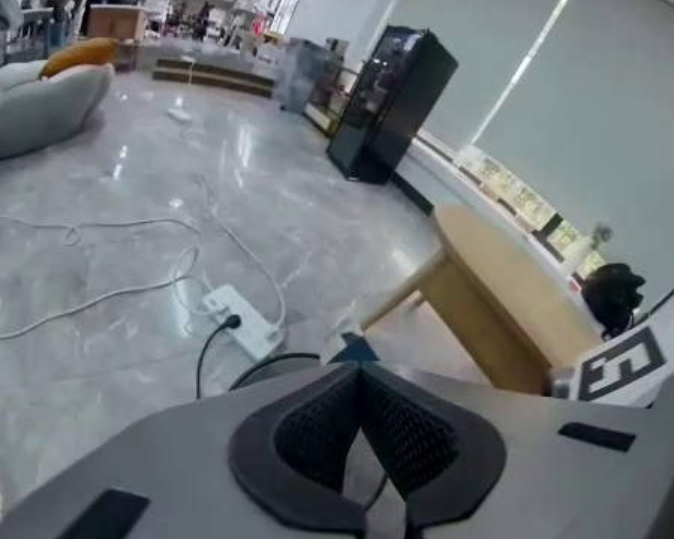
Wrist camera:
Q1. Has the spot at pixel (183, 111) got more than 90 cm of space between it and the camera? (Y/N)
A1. Y

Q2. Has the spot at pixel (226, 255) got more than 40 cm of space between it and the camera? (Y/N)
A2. Y

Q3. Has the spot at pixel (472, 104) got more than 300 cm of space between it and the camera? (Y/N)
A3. N

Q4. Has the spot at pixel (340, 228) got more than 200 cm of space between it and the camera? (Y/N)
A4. N

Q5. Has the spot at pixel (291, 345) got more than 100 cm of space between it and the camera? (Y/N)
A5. N

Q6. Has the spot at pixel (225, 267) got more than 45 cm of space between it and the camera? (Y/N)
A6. Y

